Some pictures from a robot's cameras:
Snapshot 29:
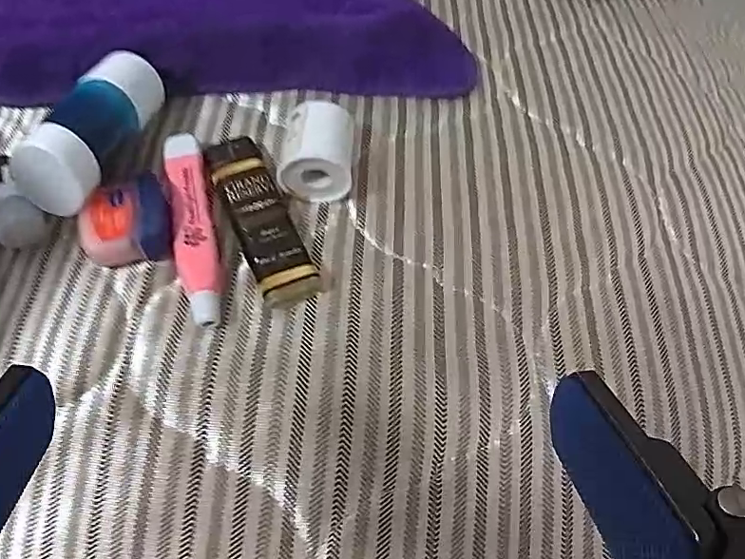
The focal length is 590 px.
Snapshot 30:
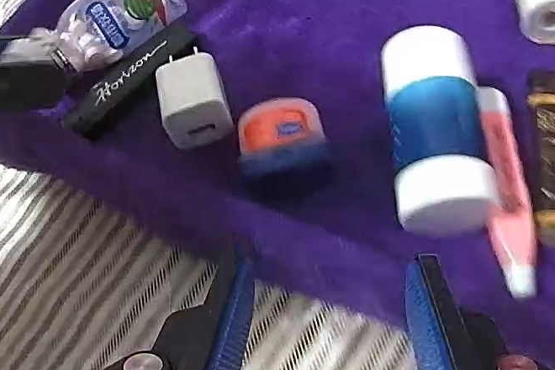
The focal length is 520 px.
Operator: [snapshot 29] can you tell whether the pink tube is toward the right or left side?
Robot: left
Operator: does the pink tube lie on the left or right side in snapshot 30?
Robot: right
